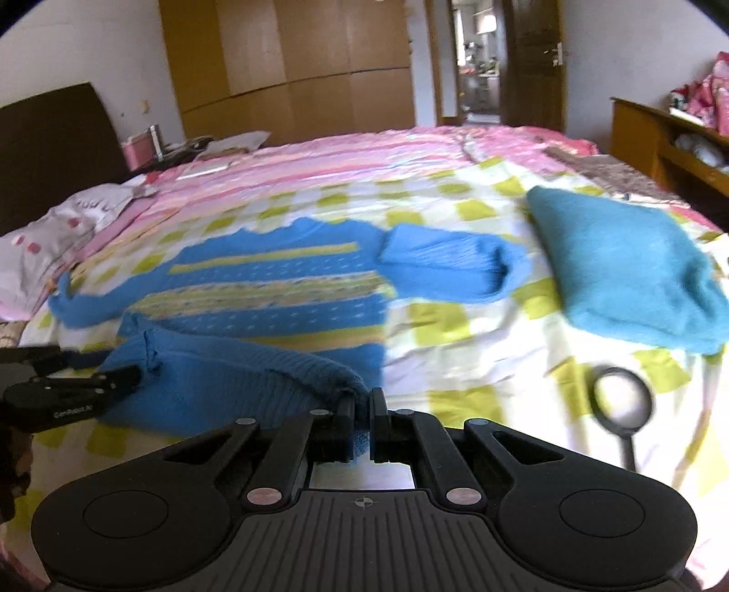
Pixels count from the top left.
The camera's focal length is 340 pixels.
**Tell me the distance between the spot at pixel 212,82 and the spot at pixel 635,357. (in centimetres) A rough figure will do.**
About 265 centimetres

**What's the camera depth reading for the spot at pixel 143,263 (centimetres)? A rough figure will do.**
About 52 centimetres

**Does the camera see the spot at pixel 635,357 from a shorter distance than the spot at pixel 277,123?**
Yes

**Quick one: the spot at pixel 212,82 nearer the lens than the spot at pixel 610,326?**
No

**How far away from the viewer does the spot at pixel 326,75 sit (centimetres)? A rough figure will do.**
About 187 centimetres

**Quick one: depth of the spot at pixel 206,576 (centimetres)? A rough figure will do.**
About 3 centimetres

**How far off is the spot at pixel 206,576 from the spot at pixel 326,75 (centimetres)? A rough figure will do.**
About 249 centimetres

